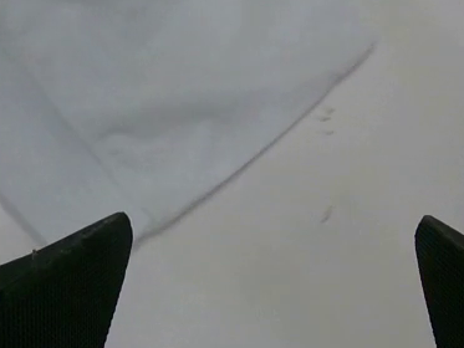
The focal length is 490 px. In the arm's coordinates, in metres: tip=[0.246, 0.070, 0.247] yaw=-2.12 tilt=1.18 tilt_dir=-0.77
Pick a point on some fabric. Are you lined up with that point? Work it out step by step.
Fabric: at (110, 34)
Going straight down, the gripper lands at: (132, 261)
Gap right in the picture ≈ -0.033 m
Gap up in the picture ≈ 0.171 m
Picture right, in the arm's axes = (cos(yaw), sin(yaw)) = (cos(-2.12), sin(-2.12)) = (-0.522, -0.853)
Picture up, in the arm's axes = (-sin(yaw), cos(yaw)) = (0.853, -0.522)
Move = gap right × picture right + gap up × picture up = -0.033 × (-0.522, -0.853) + 0.171 × (0.853, -0.522) = (0.163, -0.061) m
Goal = tip + move = (0.246, 0.070) + (0.163, -0.061) = (0.409, 0.009) m
Length of the move = √(0.163² + (-0.061)²) = 0.174 m
Lined up (within 0.02 m)? 0.174 ≥ 0.02, so no
